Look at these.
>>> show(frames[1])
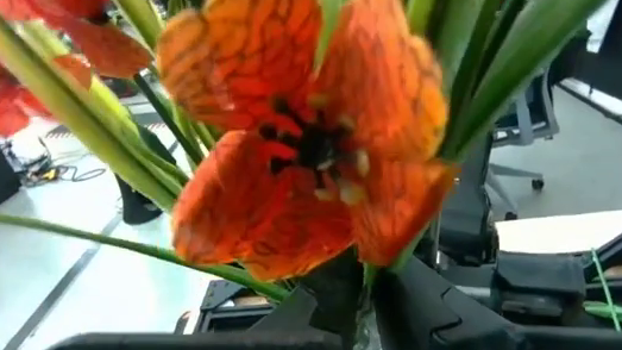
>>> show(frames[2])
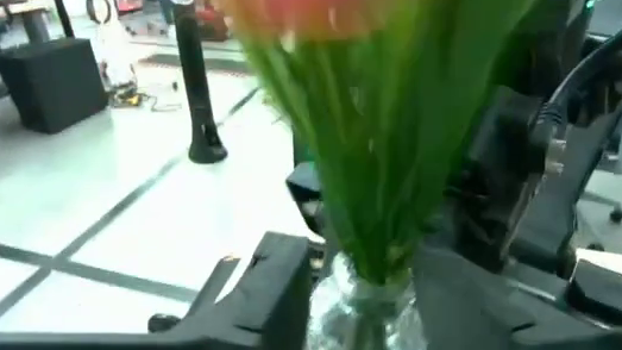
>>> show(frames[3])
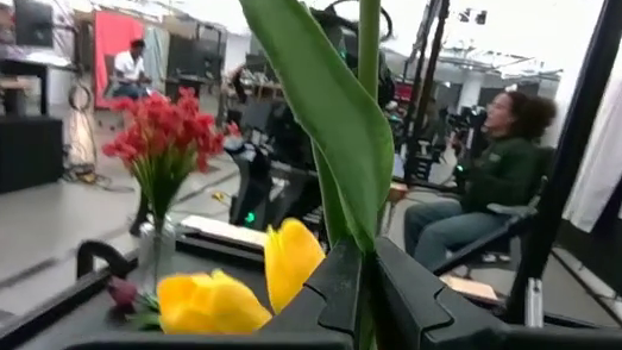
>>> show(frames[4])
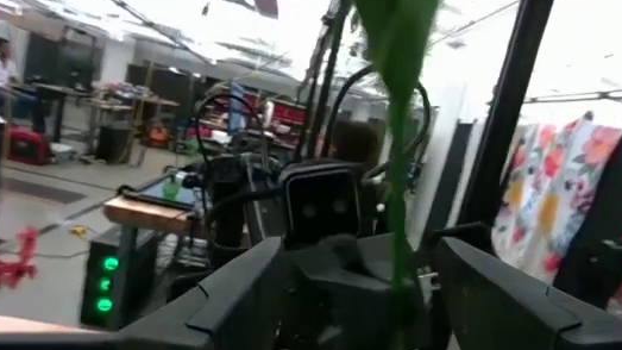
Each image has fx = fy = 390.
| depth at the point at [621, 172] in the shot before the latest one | 2.9 metres. |
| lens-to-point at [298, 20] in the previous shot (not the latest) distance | 0.1 metres. |
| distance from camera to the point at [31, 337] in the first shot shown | 1.7 metres. |
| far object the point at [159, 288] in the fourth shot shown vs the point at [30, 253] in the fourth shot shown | The point at [159, 288] in the fourth shot shown. |
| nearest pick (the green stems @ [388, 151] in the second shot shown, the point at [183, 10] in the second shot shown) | The green stems @ [388, 151] in the second shot shown. |
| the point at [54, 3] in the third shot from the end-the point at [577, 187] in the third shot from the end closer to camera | The point at [577, 187] in the third shot from the end. |
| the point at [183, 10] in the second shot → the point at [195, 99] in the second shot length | 0.5 metres. |
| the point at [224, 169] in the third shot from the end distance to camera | 2.5 metres. |
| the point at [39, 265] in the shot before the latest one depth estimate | 2.2 metres. |
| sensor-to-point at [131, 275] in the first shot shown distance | 2.0 metres. |
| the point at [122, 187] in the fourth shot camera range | 1.8 metres. |
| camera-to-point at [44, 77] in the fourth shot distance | 5.2 metres. |
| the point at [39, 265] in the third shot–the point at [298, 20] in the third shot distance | 2.6 metres. |
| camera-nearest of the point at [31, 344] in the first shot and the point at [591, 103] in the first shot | The point at [31, 344] in the first shot. |
